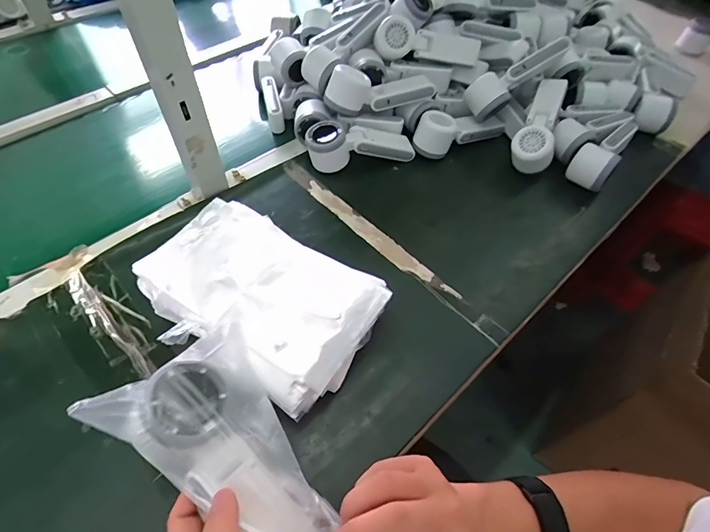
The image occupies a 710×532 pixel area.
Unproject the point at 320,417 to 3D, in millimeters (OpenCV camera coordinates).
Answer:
(-34, 151, 411)

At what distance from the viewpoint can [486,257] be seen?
539 millimetres

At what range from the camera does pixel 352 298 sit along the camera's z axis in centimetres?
44.6

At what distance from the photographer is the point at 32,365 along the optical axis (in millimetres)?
440

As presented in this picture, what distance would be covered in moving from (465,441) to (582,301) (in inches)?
23.14

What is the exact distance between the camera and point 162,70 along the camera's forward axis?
1.417 ft

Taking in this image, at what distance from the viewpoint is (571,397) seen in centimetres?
106.0

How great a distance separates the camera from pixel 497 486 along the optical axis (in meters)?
0.334

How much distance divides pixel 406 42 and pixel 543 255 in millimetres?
377

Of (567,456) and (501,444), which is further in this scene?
(501,444)

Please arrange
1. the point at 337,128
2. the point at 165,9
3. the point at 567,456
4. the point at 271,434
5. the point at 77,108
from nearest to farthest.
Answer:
the point at 271,434 < the point at 165,9 < the point at 337,128 < the point at 77,108 < the point at 567,456

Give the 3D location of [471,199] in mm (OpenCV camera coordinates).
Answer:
(174, -99, 620)

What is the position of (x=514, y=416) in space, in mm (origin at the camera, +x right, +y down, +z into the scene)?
(428, 404, 1112)

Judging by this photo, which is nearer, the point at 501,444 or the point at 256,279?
the point at 256,279

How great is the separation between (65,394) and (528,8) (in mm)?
861

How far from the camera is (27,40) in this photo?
35.11 inches

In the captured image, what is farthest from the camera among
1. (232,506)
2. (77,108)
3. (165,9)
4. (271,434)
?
(77,108)

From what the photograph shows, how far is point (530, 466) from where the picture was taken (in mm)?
1071

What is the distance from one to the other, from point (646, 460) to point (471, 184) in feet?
2.126

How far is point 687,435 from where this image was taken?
2.349ft

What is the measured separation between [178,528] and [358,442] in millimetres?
183

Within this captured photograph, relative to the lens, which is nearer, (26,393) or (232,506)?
(232,506)

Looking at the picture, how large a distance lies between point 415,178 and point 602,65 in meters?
0.399
